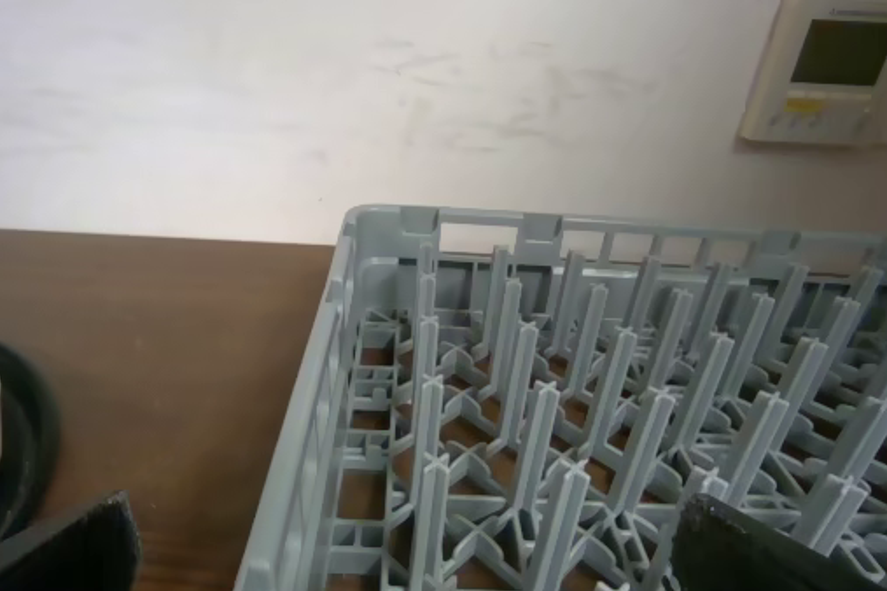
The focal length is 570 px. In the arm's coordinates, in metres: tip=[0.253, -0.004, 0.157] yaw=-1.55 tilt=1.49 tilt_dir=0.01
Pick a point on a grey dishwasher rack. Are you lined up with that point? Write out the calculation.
Grey dishwasher rack: at (602, 439)
Where the gripper would land if lowered vertically: below the picture
Gap right in the picture ~ 0.126 m
Gap up in the picture ~ 0.194 m
Picture right, in the arm's axes = (cos(yaw), sin(yaw)) = (cos(-1.55), sin(-1.55)) = (0.021, -1.000)
Picture up, in the arm's axes = (-sin(yaw), cos(yaw)) = (1.000, 0.021)
Move = gap right * picture right + gap up * picture up = 0.126 * (0.021, -1.000) + 0.194 * (1.000, 0.021) = (0.197, -0.122) m
New position = tip + move = (0.253, -0.004) + (0.197, -0.122) = (0.450, -0.126) m
Length of the move = sqrt(0.197**2 + (-0.122)**2) = 0.232 m
Lined up (within 0.02 m)? 0.232 >= 0.02, so no
